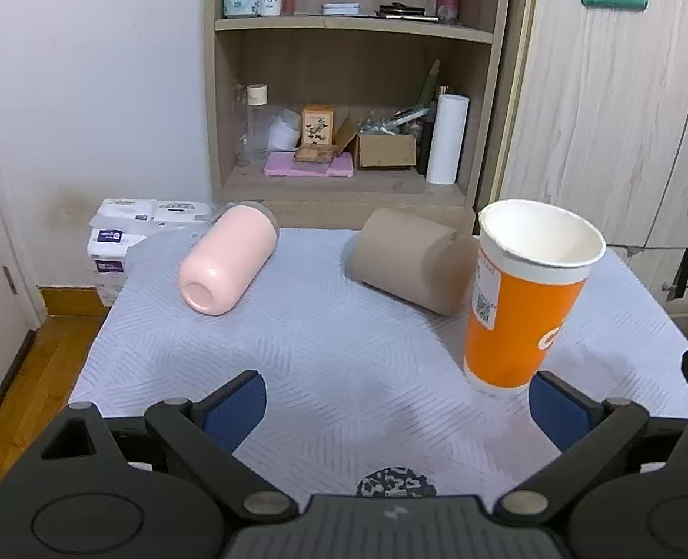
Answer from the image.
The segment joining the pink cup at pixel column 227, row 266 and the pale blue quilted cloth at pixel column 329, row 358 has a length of 11.3 centimetres.
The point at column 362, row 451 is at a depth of 27.9 centimetres.
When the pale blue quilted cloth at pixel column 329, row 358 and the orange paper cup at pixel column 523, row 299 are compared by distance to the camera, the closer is the orange paper cup.
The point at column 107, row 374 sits 31.6 centimetres from the camera.
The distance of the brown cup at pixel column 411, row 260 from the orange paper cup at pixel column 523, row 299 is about 13.1 centimetres.
